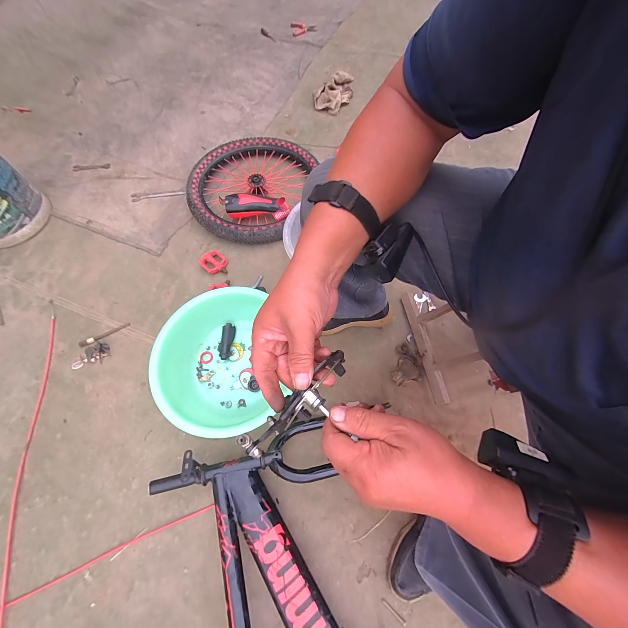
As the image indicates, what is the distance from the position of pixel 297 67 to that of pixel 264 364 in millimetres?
1570

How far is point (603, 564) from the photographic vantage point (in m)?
0.173

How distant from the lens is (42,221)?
3.168 ft

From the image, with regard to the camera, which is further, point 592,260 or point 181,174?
point 181,174

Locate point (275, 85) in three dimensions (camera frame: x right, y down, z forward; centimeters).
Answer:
(-18.1, -106.2, 125.8)

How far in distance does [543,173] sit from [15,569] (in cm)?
108.9

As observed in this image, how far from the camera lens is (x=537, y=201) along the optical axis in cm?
21.8

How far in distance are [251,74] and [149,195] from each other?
2.555 feet

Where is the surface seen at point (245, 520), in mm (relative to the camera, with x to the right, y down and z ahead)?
(-141, 422, 552)

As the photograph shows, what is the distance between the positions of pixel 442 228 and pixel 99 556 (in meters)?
0.912

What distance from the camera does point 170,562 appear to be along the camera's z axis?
0.574m

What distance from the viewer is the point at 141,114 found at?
1.237 metres

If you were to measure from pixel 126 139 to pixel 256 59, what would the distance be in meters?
0.725

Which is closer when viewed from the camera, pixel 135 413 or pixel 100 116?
pixel 135 413

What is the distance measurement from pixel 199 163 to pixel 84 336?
2.332ft

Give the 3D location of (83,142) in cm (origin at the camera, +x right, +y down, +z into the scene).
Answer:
(-98.0, -73.0, 115.1)

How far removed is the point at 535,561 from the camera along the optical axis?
0.613 ft

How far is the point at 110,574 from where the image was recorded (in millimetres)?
565

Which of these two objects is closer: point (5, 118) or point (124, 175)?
point (124, 175)

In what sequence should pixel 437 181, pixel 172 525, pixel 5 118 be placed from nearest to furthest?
pixel 437 181
pixel 172 525
pixel 5 118

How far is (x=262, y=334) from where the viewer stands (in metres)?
0.265

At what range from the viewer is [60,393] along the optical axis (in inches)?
28.53

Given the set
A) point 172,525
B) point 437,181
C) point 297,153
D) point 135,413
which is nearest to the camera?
point 437,181
